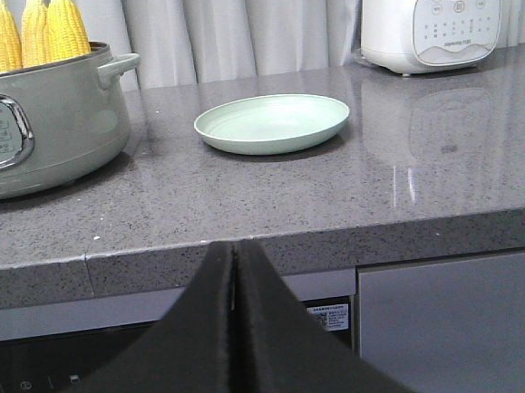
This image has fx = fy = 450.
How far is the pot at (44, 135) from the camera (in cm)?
46.1
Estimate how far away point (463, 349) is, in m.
0.437
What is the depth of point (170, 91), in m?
0.928
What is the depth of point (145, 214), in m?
0.427
